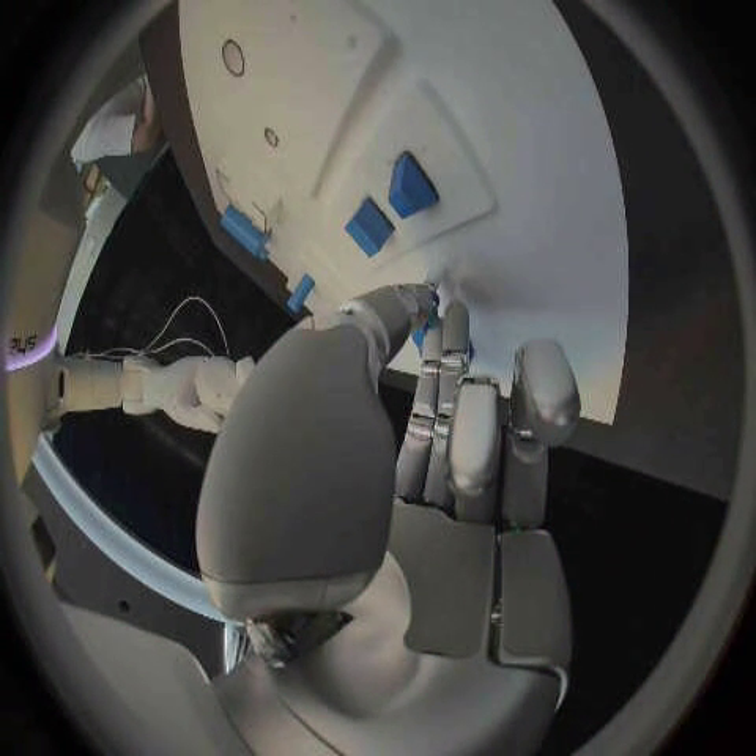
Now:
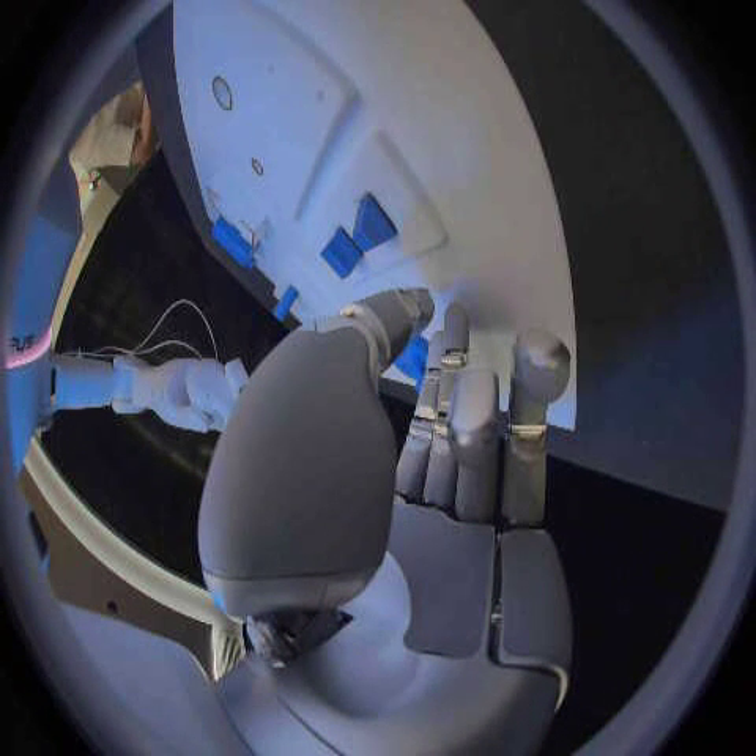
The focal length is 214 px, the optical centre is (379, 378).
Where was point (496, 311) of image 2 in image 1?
[544, 291]
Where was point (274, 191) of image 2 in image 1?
[290, 164]
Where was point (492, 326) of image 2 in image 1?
[536, 309]
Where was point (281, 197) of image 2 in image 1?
[297, 171]
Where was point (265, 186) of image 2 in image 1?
[279, 162]
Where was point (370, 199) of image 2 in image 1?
[409, 158]
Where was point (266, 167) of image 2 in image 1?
[282, 137]
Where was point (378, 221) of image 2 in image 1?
[417, 183]
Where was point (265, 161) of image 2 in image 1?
[280, 130]
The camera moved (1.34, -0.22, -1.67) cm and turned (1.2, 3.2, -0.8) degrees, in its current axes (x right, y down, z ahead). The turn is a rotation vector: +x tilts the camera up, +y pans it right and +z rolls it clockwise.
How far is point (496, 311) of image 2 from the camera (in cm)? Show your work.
Match in image 1: (544, 291)
Lens distortion: too large to triangulate
Depth by eye ≈ 11.1 cm
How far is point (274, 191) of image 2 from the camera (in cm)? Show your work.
Match in image 1: (290, 164)
Lens distortion: too large to triangulate
Depth by eye ≈ 12.5 cm
